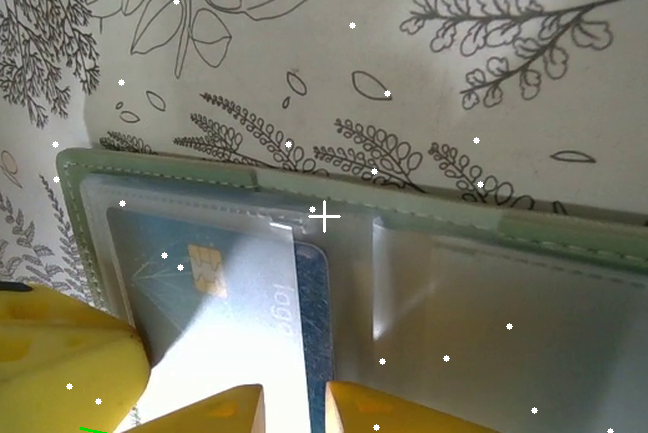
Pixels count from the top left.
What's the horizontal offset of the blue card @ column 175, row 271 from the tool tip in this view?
Close to 2.5 centimetres left.
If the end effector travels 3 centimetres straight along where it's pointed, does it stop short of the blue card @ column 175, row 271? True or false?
False.
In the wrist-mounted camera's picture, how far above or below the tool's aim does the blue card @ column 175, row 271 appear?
A correction of 1.9 centimetres up.
